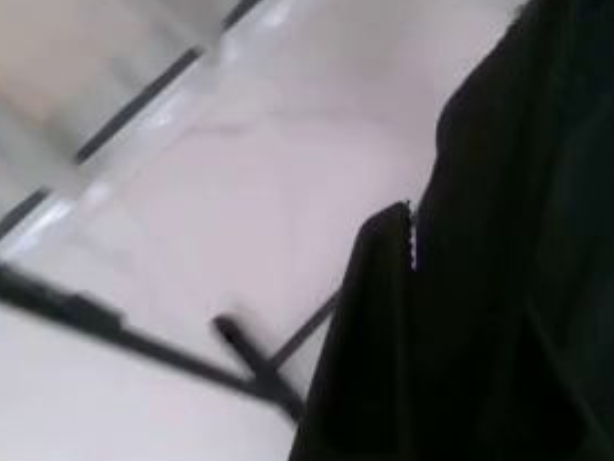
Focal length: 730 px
> Which sits in front relative to the camera, pixel (341, 174) or pixel (98, 101)?
pixel (341, 174)
> Could you tell me how far apart pixel (341, 174) and pixel (234, 199) really are?
0.21 m
> Depth to pixel (125, 430), please.
1.22 m
> how far pixel (125, 430) from pixel (98, 101)
0.64 m
> Report the depth value at pixel (67, 373).
1.31 m
> Where along the depth axis is pixel (461, 34), counting from the camera?
1.26 m
